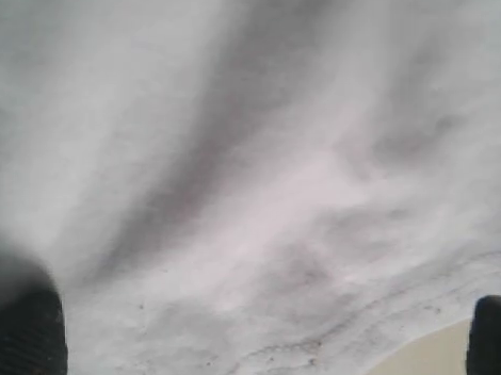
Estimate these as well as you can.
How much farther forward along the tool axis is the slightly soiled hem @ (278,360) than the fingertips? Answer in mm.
21 mm
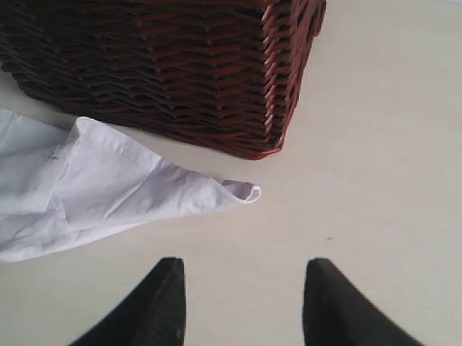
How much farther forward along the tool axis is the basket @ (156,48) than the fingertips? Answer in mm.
220 mm
